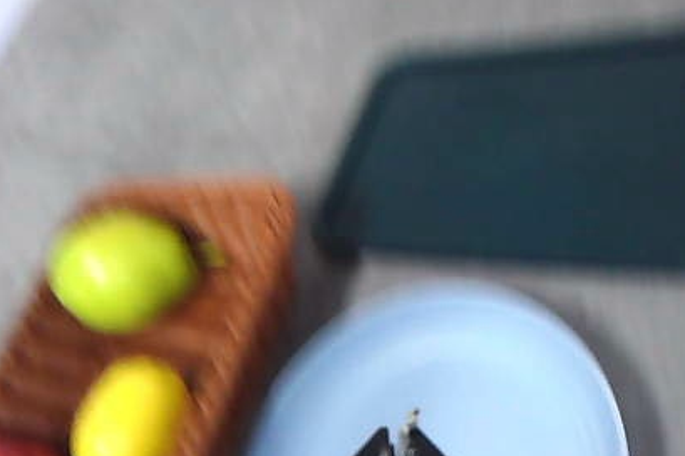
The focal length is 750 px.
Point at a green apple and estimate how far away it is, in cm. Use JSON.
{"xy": [123, 265], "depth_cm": 45.2}
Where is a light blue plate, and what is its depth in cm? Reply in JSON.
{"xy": [509, 391], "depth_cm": 37.6}
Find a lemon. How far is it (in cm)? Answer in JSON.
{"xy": [129, 413], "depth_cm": 40.9}
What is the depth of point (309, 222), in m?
0.488
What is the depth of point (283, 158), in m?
0.530
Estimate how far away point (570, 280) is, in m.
0.386
